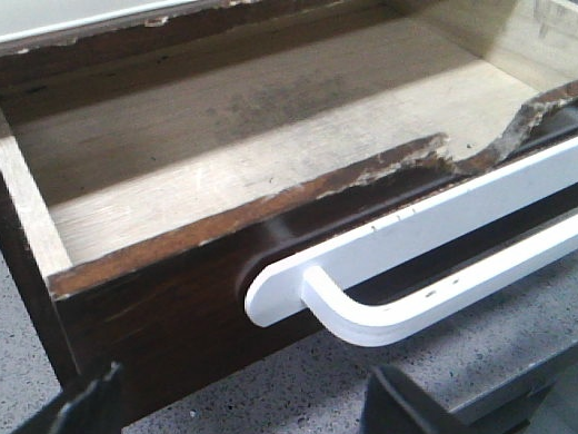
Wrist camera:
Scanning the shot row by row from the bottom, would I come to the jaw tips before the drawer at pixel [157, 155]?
Yes.
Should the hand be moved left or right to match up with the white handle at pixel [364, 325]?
Easy: right.
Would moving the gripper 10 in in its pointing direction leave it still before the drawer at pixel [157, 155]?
No.
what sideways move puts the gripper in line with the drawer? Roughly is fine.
For the drawer: 2 in to the left.
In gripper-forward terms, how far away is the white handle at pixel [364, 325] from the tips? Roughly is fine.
Around 2 in to go.
